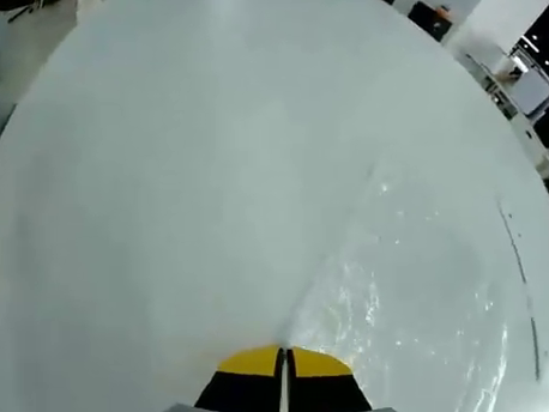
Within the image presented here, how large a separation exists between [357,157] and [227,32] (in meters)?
0.228

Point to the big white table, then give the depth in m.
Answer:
(137, 158), 0.150 m

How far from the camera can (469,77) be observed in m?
0.641

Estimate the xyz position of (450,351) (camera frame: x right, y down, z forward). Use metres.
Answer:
(0.139, 0.112, 0.139)

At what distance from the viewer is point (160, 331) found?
0.108m

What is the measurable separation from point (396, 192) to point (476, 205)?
145 mm

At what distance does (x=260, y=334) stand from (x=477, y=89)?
973 millimetres

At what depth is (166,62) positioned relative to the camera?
8.09 inches

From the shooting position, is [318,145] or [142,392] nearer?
[142,392]

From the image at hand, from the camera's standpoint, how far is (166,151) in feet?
0.519

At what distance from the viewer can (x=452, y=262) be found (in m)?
0.179

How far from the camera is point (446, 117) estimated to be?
318 mm

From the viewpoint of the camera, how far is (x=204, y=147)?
0.548 ft

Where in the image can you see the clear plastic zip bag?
(426, 290)

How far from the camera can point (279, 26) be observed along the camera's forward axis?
0.304m

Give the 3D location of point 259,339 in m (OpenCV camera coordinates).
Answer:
(-0.008, 0.070, 0.119)

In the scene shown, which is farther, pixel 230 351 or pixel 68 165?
pixel 68 165

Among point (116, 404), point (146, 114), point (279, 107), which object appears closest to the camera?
point (116, 404)

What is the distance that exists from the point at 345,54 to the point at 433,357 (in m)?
0.374
